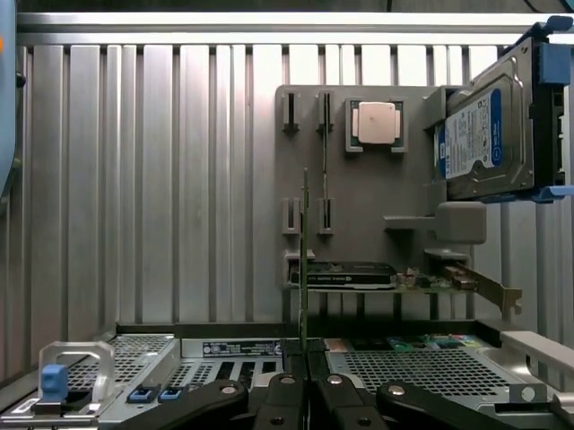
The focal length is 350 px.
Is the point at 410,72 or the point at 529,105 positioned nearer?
the point at 529,105

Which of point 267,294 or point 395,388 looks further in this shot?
point 267,294

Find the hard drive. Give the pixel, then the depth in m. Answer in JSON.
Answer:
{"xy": [481, 144], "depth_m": 0.284}

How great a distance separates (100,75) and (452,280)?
16.44 inches

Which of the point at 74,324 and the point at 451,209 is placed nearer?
the point at 451,209

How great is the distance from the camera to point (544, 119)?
0.752 feet

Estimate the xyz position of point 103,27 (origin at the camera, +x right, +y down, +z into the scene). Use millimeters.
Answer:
(-201, -211, 384)

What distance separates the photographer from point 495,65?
0.267m

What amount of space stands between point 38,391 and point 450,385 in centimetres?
28.9

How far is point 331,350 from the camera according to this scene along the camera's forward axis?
1.061ft

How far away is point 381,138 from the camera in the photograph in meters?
0.362

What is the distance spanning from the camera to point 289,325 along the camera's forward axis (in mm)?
364

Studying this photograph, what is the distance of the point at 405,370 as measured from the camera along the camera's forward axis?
0.917 feet

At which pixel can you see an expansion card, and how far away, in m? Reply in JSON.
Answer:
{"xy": [360, 276], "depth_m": 0.300}

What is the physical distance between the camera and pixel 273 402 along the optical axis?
9.4cm

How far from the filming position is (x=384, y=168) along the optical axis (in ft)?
1.232

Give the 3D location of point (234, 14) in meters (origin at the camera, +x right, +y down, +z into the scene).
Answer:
(-0.057, -0.226, 0.386)

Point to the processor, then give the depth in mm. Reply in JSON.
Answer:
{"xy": [375, 124], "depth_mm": 362}

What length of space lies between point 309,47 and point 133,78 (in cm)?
19.6

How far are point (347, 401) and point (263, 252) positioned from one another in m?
0.286

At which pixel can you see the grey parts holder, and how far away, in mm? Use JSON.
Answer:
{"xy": [360, 179], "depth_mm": 375}
